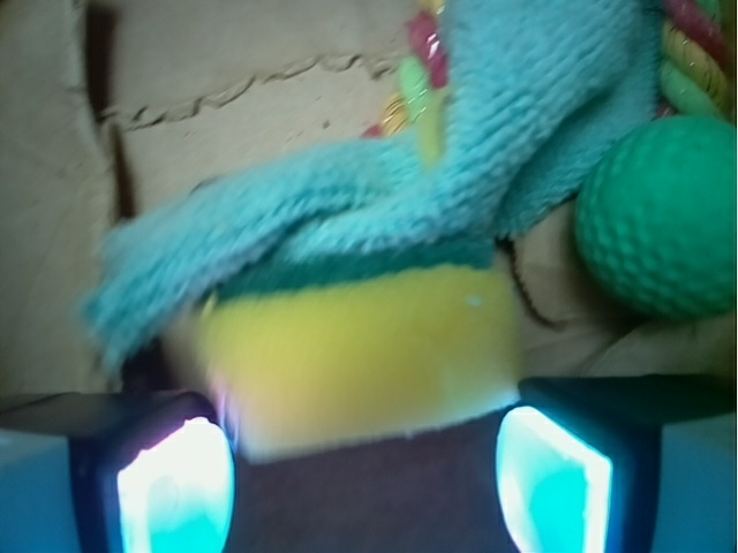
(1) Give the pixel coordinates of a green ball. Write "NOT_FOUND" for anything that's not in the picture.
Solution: (659, 219)
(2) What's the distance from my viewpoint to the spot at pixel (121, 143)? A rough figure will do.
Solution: Around 106 mm
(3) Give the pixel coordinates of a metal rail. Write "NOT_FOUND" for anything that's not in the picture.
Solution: NOT_FOUND
